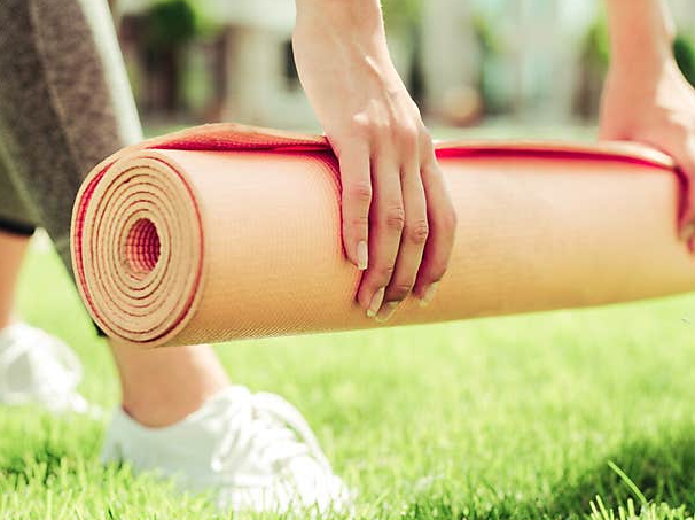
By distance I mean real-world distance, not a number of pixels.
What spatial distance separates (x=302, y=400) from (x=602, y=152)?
2.72 ft

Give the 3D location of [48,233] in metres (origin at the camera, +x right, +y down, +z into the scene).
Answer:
(-0.40, -0.03, 1.47)

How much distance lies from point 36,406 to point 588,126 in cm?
3024

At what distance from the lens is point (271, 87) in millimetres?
23600

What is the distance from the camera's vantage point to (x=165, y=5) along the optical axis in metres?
19.7

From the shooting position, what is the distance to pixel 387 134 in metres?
1.09

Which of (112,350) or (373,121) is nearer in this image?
(373,121)

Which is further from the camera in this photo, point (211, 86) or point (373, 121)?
point (211, 86)

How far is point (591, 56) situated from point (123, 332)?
3194cm

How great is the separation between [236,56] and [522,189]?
22.5 metres

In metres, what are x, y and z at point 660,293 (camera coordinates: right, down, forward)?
(0.45, 0.05, 1.61)

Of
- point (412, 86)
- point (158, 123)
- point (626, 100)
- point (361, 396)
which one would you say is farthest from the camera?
point (412, 86)

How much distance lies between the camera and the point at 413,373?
230cm

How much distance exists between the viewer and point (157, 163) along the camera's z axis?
3.46ft

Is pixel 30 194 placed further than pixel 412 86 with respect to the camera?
No

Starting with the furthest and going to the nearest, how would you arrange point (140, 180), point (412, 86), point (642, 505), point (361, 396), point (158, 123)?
point (412, 86) > point (158, 123) > point (361, 396) > point (642, 505) > point (140, 180)

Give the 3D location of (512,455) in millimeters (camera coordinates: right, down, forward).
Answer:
(245, 290, 1644)

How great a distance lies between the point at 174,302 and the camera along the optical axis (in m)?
1.06

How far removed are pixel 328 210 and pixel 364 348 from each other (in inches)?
59.0

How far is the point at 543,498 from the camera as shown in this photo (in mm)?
1440

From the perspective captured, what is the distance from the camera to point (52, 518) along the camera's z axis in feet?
4.39

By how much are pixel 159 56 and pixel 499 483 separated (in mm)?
21175

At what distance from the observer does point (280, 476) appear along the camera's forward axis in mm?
1472
